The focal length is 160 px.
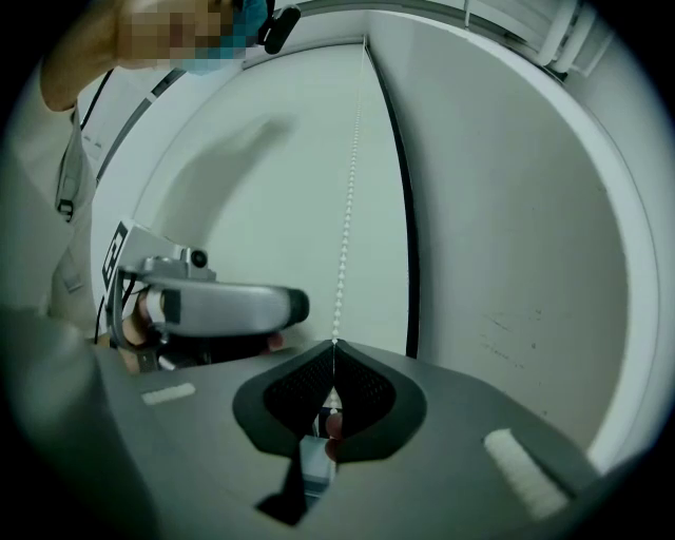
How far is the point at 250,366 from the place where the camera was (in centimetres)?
6.5

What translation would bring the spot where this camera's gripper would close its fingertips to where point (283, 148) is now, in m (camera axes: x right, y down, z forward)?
(-0.111, -0.299, 0.169)

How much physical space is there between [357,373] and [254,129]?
0.507m

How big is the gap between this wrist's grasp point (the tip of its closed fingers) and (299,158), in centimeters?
31.6

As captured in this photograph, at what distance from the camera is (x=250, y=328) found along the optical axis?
68 mm

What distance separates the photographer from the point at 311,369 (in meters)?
0.078

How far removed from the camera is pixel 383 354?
8.3 centimetres

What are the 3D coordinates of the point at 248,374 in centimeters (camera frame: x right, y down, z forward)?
(-4.1, 4.8, 5.7)

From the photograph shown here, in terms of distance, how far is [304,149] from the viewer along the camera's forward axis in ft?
0.901

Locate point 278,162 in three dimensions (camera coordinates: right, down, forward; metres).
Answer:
(-0.118, -0.201, 0.266)

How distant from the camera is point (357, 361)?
0.079 metres

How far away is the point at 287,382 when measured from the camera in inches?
2.40

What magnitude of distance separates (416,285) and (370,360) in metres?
0.181

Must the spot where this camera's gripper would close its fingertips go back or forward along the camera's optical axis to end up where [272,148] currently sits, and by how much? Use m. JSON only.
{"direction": "forward", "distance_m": 0.170}

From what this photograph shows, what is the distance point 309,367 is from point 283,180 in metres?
0.289

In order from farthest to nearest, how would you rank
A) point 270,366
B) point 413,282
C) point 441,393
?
point 413,282 → point 270,366 → point 441,393

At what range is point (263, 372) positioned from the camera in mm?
61

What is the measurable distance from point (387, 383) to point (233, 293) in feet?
0.271

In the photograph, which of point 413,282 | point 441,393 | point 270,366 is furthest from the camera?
point 413,282

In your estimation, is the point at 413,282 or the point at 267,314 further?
the point at 413,282

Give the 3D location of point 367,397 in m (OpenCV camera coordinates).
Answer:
(0.015, 0.069, 0.070)

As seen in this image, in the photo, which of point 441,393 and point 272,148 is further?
point 272,148

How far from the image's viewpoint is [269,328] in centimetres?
7.1

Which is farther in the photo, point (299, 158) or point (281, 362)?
point (299, 158)

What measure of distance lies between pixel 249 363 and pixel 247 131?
48.7cm

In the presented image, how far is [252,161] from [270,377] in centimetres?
36.7

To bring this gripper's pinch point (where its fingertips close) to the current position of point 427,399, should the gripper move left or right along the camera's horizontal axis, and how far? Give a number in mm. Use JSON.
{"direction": "right", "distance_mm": 39}
